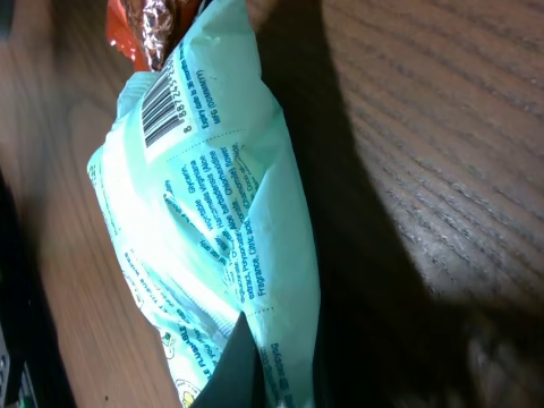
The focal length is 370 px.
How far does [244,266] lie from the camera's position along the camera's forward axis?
0.07 m

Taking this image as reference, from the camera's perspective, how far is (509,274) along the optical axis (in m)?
0.07

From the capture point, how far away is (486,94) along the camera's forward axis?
0.07 metres

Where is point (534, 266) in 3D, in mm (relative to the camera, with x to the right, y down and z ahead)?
(46, 11, 62)

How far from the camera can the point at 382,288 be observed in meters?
0.08

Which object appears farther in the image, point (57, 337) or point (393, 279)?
point (57, 337)

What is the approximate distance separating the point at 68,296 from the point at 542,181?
0.26 metres

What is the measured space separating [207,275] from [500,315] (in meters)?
0.06

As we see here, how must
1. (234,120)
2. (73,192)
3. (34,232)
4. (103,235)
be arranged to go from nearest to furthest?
(234,120) → (103,235) → (73,192) → (34,232)

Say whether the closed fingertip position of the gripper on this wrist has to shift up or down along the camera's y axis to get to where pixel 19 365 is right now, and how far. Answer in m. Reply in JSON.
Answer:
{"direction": "down", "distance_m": 0.082}

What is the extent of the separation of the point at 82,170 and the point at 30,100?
0.432 feet

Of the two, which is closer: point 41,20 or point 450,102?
point 450,102

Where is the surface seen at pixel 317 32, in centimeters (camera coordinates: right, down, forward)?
(1.2, -4.4, 9.4)

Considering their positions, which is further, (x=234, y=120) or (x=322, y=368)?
(x=234, y=120)

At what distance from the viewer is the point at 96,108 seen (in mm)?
199

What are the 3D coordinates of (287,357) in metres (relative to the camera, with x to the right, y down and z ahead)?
(0.003, 0.028, 0.068)

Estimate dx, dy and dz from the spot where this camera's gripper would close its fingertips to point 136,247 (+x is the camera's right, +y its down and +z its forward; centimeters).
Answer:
(-4.0, -2.2, 0.8)

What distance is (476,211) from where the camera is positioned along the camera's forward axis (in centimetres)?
6.9

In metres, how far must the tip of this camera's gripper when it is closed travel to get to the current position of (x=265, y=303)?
0.03

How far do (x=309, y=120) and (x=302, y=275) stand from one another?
0.04 metres

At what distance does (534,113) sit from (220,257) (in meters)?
0.07

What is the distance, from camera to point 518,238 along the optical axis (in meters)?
0.06

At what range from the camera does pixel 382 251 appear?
8.3 cm

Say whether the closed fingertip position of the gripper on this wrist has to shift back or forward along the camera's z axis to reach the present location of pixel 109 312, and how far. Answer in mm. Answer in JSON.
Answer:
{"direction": "forward", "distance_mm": 100}

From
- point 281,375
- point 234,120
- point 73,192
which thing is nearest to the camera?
point 281,375

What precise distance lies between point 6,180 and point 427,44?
1.401 feet

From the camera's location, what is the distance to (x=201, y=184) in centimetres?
8.6
